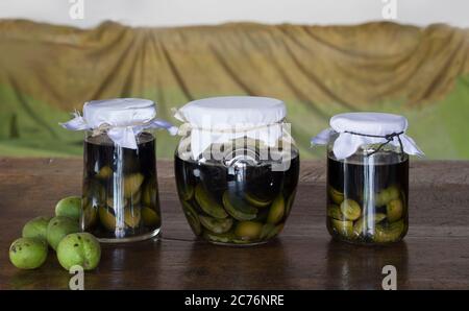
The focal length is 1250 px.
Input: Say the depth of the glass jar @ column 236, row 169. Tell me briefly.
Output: Depth: 1.44 metres.
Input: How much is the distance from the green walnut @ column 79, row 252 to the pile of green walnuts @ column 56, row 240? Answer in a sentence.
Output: They're about 0.08 metres apart.
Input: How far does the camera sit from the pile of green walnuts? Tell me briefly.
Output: Around 1.45 metres.
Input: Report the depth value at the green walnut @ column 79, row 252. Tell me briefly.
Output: Close to 1.38 metres.
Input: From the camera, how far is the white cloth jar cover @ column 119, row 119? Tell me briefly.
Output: Roughly 1.46 metres from the viewpoint.
